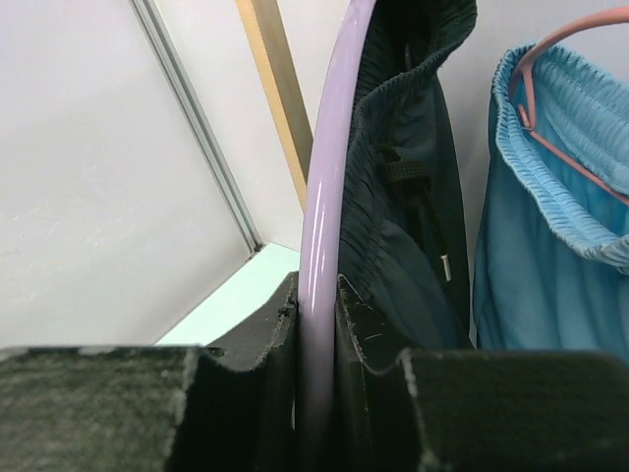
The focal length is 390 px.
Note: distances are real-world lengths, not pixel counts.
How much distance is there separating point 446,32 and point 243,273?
2.421ft

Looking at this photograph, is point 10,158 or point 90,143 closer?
point 10,158

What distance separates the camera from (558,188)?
245mm

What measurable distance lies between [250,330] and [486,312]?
0.401m

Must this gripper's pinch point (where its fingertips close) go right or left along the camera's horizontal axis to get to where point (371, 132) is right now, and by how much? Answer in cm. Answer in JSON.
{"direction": "right", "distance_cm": 2.9}

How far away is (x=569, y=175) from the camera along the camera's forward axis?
0.894 ft

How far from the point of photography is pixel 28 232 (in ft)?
2.079

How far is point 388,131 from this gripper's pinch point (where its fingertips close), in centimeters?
11.0

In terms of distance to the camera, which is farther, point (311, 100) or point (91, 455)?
point (311, 100)

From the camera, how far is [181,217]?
83.4cm

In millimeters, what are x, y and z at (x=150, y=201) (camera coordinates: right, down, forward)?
(-340, -76, 774)

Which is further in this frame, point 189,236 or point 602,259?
point 189,236

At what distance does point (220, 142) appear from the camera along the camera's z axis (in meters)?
0.810

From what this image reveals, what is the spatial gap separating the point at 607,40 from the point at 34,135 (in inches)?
29.62

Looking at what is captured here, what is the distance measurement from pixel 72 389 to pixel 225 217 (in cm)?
91.0

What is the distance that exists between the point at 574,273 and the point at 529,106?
13.3 centimetres

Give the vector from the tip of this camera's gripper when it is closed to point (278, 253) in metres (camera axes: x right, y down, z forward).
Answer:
(-0.095, 0.018, 0.766)

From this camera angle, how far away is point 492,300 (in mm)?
413

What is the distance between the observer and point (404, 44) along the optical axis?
239 mm

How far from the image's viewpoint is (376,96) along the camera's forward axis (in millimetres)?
197

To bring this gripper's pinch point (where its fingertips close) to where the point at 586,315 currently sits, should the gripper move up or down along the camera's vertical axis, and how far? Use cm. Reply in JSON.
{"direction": "down", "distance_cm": 3.9}

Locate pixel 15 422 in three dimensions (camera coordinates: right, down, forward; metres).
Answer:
(-0.025, 0.015, 0.031)

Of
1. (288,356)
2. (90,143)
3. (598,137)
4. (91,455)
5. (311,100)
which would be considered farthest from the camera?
(90,143)

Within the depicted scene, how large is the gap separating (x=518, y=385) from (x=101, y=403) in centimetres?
3.5

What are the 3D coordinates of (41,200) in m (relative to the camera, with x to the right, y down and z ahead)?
(-0.464, -0.064, 0.636)

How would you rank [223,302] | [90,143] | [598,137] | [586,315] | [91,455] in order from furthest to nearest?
[223,302] > [90,143] > [586,315] > [598,137] > [91,455]

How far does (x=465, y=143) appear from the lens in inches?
17.79
